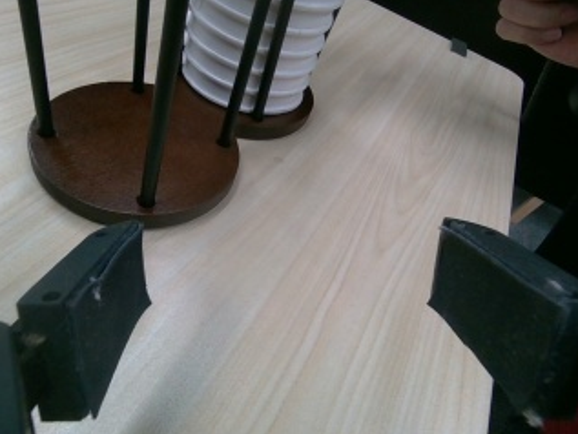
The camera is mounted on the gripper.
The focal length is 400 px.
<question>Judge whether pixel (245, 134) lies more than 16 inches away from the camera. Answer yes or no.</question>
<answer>No</answer>
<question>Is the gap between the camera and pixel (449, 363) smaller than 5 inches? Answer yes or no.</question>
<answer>No</answer>
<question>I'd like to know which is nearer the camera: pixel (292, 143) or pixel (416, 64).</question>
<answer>Pixel (292, 143)</answer>
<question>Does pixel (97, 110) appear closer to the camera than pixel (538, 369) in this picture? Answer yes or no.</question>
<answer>No</answer>
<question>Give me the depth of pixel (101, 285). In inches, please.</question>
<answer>2.9 inches</answer>
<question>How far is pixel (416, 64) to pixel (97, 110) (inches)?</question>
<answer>13.6 inches</answer>
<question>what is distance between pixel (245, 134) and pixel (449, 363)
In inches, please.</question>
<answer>6.6 inches</answer>
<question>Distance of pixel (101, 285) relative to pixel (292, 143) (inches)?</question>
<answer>8.0 inches</answer>
